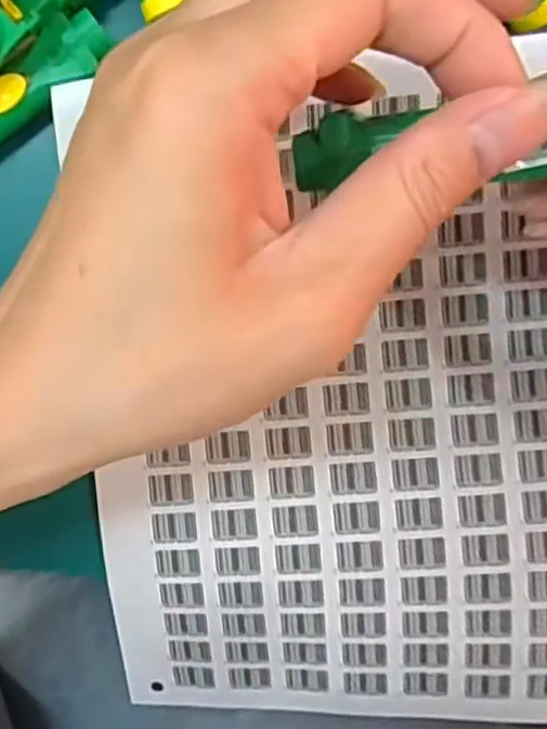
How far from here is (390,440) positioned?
266 millimetres

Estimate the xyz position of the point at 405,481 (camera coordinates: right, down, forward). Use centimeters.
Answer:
(4.1, 3.6, 26.8)

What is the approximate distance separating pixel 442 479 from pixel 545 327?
5.9cm

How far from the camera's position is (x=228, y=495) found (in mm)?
264

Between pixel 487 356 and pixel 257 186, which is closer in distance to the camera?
pixel 257 186

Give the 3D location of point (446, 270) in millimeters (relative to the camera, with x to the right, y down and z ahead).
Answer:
(54, -32, 257)

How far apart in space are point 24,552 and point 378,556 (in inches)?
4.65

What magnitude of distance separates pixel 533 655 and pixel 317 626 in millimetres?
70

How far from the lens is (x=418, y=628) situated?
0.282m

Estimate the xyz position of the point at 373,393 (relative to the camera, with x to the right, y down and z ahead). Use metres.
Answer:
(0.031, 0.008, 0.263)

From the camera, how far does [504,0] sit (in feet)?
0.537

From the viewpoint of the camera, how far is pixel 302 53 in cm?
13.0

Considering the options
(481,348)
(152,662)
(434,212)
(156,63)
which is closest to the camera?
(156,63)

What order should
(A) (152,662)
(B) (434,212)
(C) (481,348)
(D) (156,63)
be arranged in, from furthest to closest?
(A) (152,662) > (C) (481,348) > (B) (434,212) > (D) (156,63)

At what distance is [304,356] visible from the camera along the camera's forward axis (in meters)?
0.143

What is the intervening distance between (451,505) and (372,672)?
6.7 centimetres

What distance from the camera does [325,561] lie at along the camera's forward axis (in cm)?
27.2

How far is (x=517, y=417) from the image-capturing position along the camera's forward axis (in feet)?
0.882

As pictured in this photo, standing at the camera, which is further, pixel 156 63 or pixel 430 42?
pixel 430 42

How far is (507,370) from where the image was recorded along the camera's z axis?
0.266 m

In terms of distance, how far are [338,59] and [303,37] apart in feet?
0.041

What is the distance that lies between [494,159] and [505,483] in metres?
0.143

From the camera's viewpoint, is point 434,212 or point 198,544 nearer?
point 434,212
